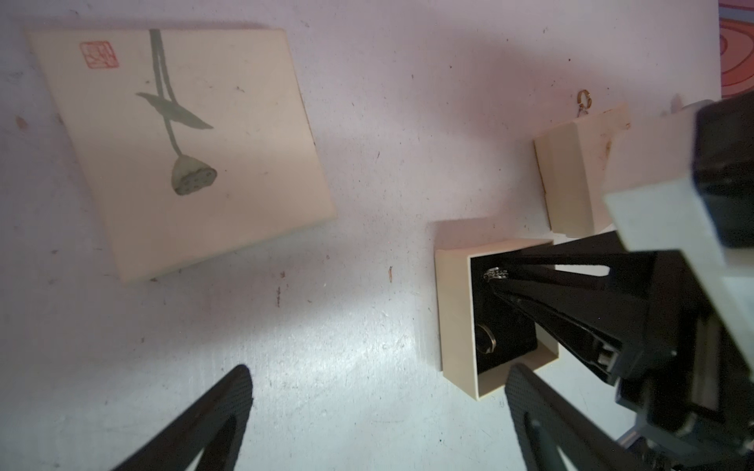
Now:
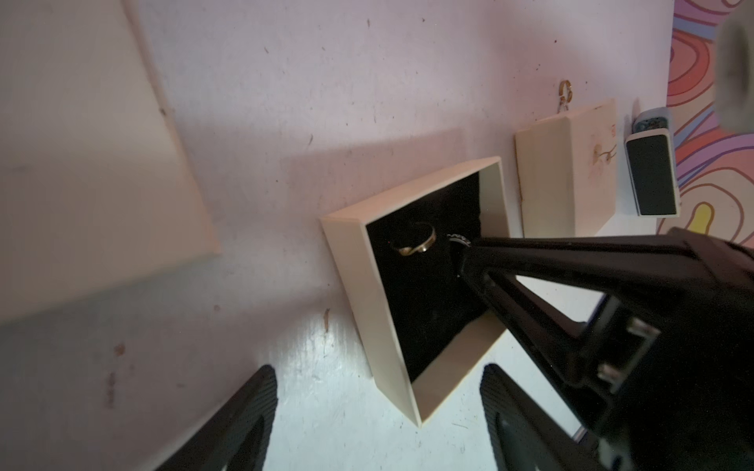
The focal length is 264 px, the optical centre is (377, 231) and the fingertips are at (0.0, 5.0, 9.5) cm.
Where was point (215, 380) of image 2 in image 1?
[326, 301]
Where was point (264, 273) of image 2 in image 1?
[352, 238]
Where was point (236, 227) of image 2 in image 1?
[337, 209]
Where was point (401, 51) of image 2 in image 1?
[435, 90]
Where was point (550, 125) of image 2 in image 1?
[560, 130]
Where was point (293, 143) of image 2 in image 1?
[368, 157]
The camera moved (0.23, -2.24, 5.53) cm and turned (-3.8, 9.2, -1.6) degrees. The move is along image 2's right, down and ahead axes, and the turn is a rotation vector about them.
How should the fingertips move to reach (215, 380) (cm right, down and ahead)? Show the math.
In image 1: (326, 301)
Lens distortion: small
With the camera's turn undone = (326, 301) rotated by (3.8, -9.2, 1.6) degrees = (280, 283)
Disparity in y = 283 - 380 = -97 px
Pixels from centre = 283 - 231 = 52 px
Depth = (focal length * move down - pixels from centre * move ahead) / disparity = (264 * (-2.24) - 52 * 5.53) / (-97) = (-591.36 - 287.56) / (-97) = -878.92 / (-97) = 9.1 cm
Right of the camera ≈ -5.6 cm
Down from the camera ≈ 4.8 cm
From the fingertips = (right, down, depth) - fingertips = (-5.6, 4.8, 9.1) - (0.0, 5.0, 9.5) = (-5.6, -0.2, -0.4) cm
If I closed now, would that point be between the fingertips? no
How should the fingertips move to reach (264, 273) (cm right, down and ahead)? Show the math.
In image 1: (352, 238)
Lens distortion: small
With the camera's turn undone = (352, 238) rotated by (3.8, -9.2, 1.6) degrees = (308, 219)
Disparity in y = 219 - 273 = -54 px
Pixels from centre = 219 - 231 = -12 px
Depth = (focal length * move down - pixels from centre * move ahead) / disparity = (264 * (-2.24) - (-12) * 5.53) / (-54) = (-591.36 - (-66.36)) / (-54) = -525 / (-54) = 9.7 cm
Right of the camera ≈ -4.2 cm
Down from the camera ≈ 1.4 cm
From the fingertips = (right, down, depth) - fingertips = (-4.2, 1.4, 9.7) - (0.0, 5.0, 9.5) = (-4.2, -3.6, 0.2) cm
If I closed now, would that point be between the fingertips? no
